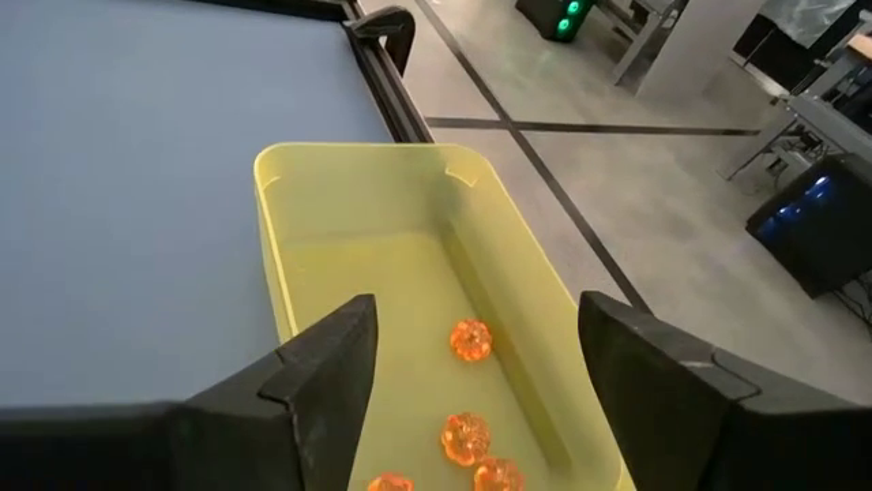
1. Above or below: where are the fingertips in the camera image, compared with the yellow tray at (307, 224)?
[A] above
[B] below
B
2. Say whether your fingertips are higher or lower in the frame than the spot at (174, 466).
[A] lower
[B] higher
B
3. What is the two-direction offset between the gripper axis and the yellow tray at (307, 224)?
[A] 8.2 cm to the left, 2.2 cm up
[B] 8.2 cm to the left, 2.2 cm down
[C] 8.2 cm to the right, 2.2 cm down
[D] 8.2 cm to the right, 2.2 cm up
B
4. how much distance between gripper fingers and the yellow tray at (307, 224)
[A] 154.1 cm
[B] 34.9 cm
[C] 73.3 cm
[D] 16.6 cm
D
